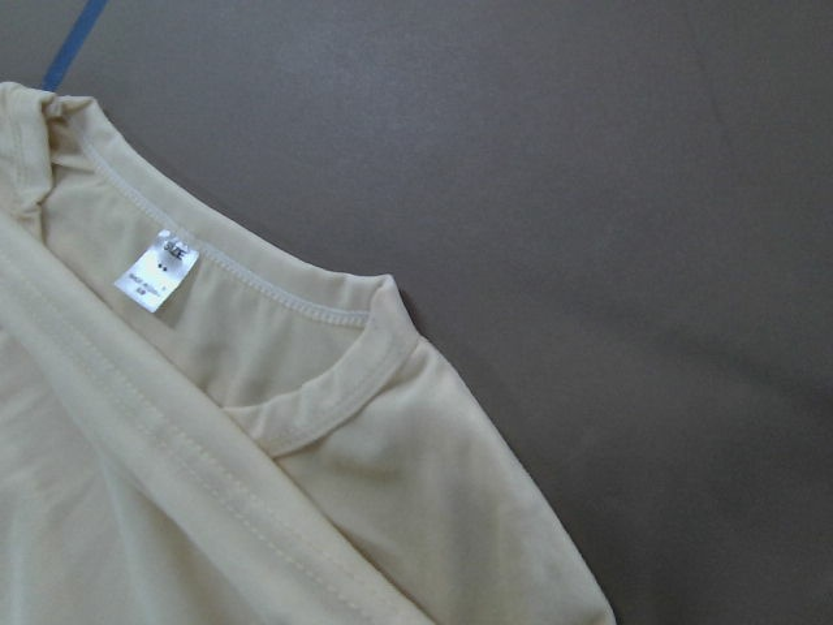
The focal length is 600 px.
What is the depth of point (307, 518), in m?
0.172
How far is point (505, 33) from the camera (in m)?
0.186
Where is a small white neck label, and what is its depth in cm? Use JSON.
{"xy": [169, 259], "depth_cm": 21.3}
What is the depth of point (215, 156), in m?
0.216
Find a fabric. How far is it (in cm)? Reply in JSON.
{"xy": [255, 449], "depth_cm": 18.3}
